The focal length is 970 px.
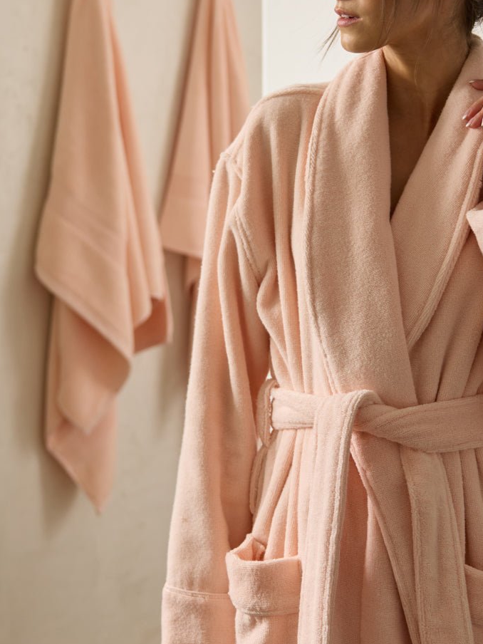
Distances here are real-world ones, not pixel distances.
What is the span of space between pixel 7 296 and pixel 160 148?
0.55 meters

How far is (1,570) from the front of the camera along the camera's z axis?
1.95 meters

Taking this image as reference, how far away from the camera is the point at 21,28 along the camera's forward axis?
1904 mm

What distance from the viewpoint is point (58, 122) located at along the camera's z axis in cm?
197

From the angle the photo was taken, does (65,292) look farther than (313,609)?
Yes

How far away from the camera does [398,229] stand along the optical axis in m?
0.99

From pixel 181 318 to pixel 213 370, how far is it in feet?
4.10

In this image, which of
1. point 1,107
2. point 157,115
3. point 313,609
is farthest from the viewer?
point 157,115

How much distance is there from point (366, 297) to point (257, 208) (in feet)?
0.53

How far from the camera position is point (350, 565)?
3.21 ft

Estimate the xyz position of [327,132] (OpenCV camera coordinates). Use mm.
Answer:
(90, -199, 1015)

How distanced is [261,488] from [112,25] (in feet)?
4.15

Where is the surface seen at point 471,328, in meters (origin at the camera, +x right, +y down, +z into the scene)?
(0.24, 0.01, 0.98)

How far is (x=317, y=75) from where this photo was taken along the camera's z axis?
182 centimetres

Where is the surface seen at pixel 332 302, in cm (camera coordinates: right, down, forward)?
(9, -2, 98)

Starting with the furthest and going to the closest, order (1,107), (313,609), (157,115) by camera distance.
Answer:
(157,115), (1,107), (313,609)

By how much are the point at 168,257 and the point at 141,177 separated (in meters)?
0.27

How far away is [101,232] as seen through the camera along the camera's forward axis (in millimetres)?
1976

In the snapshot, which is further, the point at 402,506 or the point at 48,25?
the point at 48,25

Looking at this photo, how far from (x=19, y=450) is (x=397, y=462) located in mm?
1181

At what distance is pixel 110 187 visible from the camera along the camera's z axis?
198cm

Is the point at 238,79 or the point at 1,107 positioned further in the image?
the point at 238,79

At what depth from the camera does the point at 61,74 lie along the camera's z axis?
200 centimetres
